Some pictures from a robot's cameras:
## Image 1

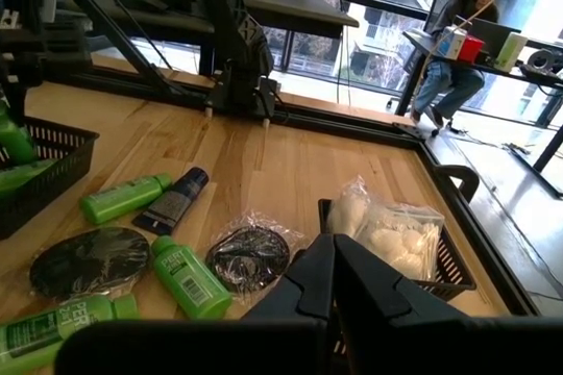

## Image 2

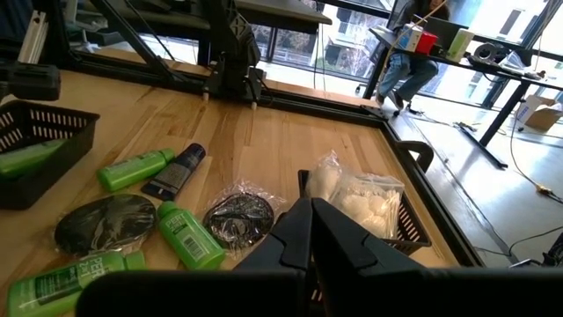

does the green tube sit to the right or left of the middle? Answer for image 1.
left
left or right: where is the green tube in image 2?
left
